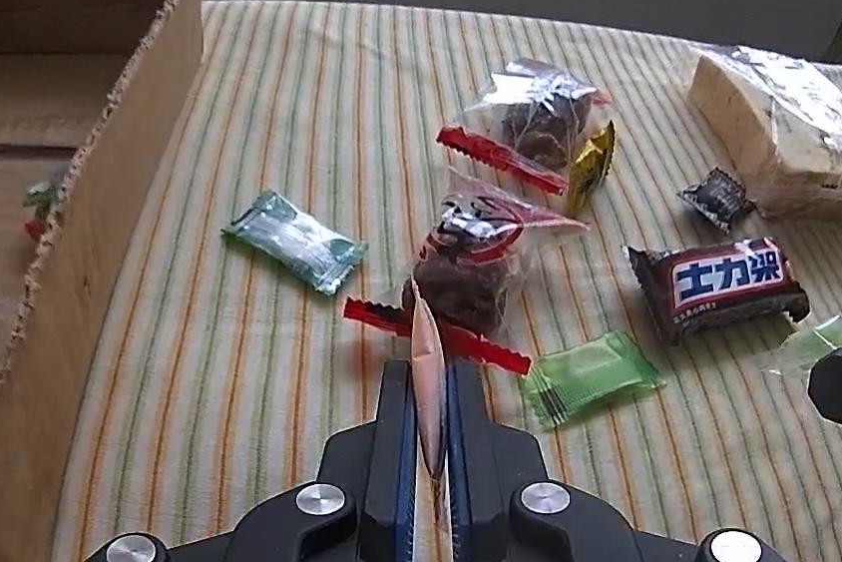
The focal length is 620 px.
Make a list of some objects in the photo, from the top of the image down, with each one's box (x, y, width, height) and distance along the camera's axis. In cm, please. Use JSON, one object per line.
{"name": "clear plastic snack packet", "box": [437, 59, 172, 137], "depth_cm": 24.4}
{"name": "gold candy wrapper", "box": [566, 121, 51, 96], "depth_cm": 23.3}
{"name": "clear plastic snack packet", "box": [344, 173, 244, 200], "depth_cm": 17.6}
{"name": "snickers candy bar", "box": [628, 237, 181, 106], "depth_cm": 19.8}

